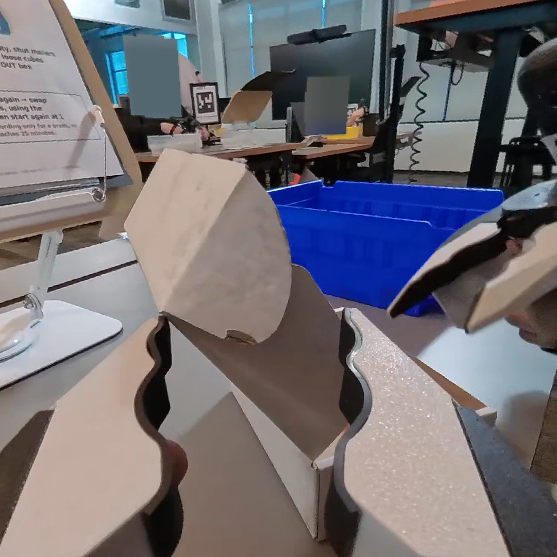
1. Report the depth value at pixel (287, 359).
Depth: 144 mm.
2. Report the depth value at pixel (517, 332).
Depth: 413 mm.
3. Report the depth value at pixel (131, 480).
Depth: 68 mm.
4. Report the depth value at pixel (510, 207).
Depth: 306 mm.
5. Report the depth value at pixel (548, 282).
Depth: 228 mm.
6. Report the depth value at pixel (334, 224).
Depth: 478 mm.
